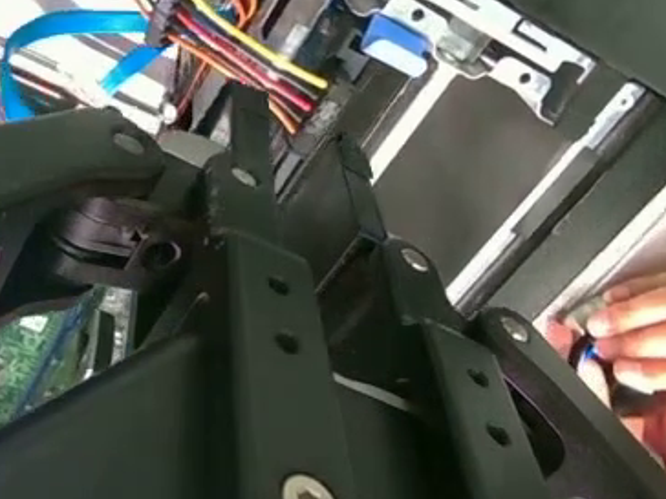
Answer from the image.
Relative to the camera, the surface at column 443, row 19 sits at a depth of 18.3 cm.
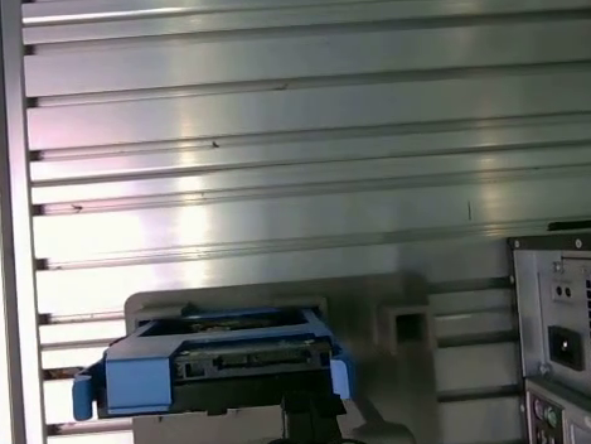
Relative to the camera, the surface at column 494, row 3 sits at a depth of 38.5 cm.
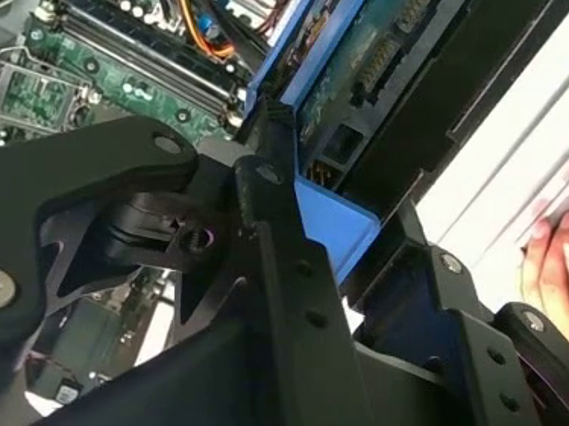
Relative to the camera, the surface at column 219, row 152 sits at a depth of 12.3 cm.
